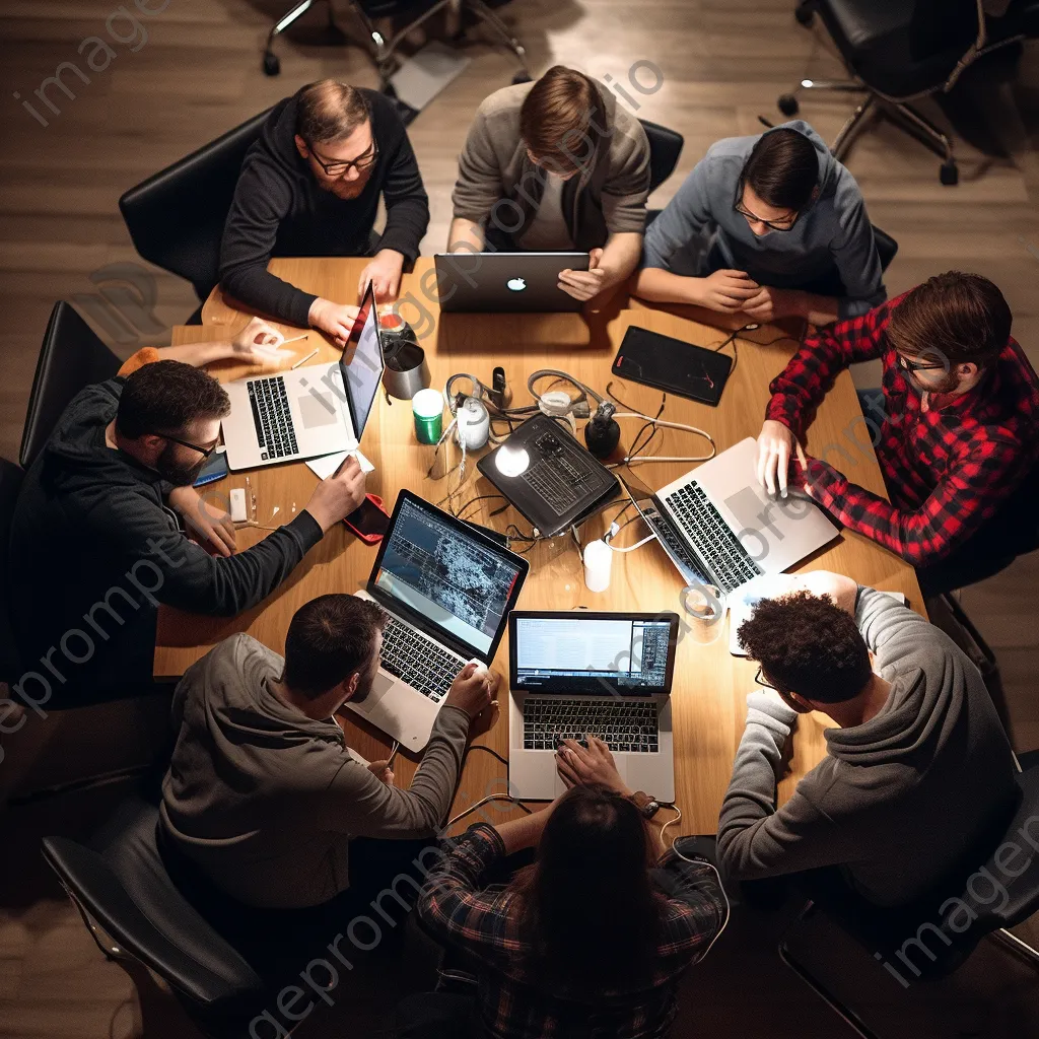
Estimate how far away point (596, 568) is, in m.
2.268
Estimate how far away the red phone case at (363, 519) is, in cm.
241.0
